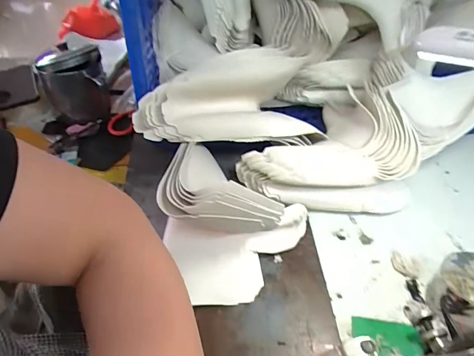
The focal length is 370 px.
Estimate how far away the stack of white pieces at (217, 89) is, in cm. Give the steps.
Endpoints: (135, 131), (324, 134)
Actual span ≈ 24.4 cm
Span in the image = √((324 − 135)² + (134 − 131)²) = 189 px
Depth = focal length × actual span / span in the image = 370 × 24.4 / 189 = 47.8 cm
